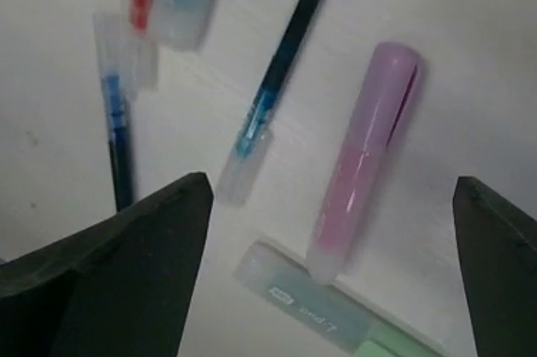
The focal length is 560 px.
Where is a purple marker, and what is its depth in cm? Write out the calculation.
Pixel: (393, 74)
Endpoints: (339, 156), (378, 169)
Apparent size = √((378 - 339)² + (169 - 156)²) = 41 px
Real size ≈ 2.0 cm
Distance = focal length × real size / apparent size = 560 × 2.0 / 41 = 27.3 cm
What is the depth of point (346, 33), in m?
0.25
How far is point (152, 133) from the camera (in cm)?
28.2
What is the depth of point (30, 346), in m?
0.07
